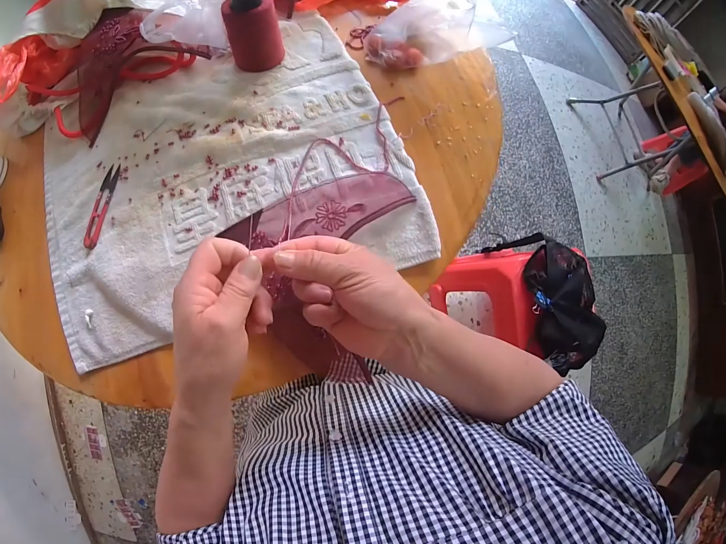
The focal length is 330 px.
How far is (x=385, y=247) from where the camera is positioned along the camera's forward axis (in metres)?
0.320

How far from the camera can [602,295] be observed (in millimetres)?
1192

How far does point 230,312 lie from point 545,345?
620mm

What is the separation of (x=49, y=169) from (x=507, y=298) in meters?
0.841

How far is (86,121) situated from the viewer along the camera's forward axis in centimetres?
27.6

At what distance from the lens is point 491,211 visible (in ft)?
3.815

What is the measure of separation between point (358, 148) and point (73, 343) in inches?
15.39

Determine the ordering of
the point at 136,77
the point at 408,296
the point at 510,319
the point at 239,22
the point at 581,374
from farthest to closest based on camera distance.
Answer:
1. the point at 581,374
2. the point at 510,319
3. the point at 136,77
4. the point at 239,22
5. the point at 408,296

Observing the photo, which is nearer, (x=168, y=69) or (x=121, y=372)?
(x=121, y=372)

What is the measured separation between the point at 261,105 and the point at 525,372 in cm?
37.8

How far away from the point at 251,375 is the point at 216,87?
33.2 centimetres

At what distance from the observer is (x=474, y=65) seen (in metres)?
0.388

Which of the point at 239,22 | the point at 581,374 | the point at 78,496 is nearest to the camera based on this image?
the point at 239,22

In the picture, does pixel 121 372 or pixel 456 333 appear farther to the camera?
pixel 121 372

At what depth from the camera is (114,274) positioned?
0.269 m

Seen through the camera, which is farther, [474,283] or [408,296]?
[474,283]

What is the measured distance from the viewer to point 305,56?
13.37 inches

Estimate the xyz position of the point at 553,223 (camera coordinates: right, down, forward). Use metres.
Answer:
(0.792, -0.203, 1.188)

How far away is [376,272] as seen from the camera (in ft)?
0.721

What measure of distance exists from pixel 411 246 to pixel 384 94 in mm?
191

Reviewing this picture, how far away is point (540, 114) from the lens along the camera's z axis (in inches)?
50.42

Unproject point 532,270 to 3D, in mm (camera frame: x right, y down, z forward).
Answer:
(359, -8, 629)

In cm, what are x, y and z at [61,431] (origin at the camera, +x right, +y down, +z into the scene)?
(-114.2, 62.3, 76.0)
